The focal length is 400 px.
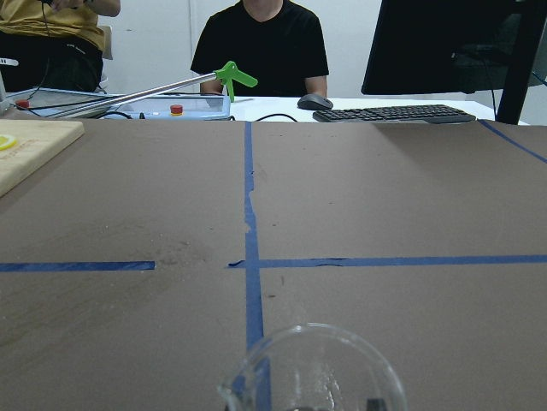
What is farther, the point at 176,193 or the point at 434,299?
the point at 176,193

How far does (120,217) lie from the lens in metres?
0.35

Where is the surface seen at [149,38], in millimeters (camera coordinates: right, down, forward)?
(-726, -967, 2303)

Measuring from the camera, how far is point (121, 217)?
1.157 feet

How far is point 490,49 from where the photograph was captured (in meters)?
0.76

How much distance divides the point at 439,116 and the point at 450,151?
0.59 meters

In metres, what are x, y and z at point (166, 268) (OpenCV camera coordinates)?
(-0.079, 0.047, 0.288)

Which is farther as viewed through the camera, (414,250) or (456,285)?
(414,250)

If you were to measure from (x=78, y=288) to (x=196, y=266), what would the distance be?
79 millimetres

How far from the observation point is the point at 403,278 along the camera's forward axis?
0.29 m

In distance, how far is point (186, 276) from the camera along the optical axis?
11.01 inches

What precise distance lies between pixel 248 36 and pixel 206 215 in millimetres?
1282

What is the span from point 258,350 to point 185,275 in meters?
0.09

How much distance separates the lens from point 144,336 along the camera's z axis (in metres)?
0.23

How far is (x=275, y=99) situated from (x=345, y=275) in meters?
1.07

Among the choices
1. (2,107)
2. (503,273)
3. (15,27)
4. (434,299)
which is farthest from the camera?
(15,27)

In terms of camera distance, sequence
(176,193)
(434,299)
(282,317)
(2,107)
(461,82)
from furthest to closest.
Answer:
1. (461,82)
2. (2,107)
3. (176,193)
4. (434,299)
5. (282,317)

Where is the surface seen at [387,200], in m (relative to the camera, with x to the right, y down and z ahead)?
(0.116, -0.003, 0.406)

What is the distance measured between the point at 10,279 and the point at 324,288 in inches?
8.49

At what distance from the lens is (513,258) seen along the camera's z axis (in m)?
0.32

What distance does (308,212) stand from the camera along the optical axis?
1.232 feet

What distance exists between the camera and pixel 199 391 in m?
0.20

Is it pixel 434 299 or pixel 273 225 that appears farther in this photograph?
pixel 273 225
